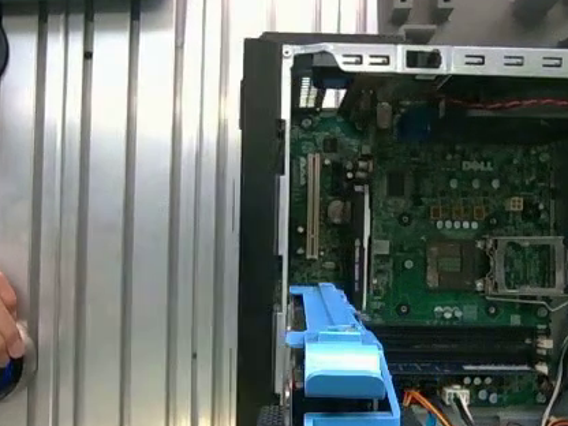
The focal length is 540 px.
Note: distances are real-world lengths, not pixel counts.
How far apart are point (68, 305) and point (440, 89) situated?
13.83 inches

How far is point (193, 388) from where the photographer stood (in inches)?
18.33

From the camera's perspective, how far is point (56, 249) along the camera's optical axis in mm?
473

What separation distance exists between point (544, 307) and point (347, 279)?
6.65 inches

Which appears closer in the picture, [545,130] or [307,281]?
[545,130]

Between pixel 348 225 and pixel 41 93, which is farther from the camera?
pixel 41 93

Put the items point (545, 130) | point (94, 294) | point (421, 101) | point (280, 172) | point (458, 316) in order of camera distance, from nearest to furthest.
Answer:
point (280, 172) → point (545, 130) → point (421, 101) → point (458, 316) → point (94, 294)

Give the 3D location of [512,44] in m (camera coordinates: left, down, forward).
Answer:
(-0.201, -0.148, 0.471)

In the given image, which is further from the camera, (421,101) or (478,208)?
(478,208)

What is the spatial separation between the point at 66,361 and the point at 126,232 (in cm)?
12.2

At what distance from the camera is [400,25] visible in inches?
18.61

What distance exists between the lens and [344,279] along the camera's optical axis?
44.6 centimetres

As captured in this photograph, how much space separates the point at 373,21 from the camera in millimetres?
480

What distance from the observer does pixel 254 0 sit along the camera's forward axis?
481 millimetres

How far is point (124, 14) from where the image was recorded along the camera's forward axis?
0.481m

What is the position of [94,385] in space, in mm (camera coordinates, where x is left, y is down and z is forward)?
(163, 149, 467)

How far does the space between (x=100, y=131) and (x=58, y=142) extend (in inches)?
1.50

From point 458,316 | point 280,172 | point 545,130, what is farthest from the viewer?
point 458,316

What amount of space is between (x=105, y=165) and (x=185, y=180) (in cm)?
7.0

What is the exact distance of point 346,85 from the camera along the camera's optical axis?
0.329 metres

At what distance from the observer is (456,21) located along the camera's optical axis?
1.546 feet

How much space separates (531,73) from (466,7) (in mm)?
202

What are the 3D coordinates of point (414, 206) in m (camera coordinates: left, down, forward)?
(-0.109, -0.005, 0.453)
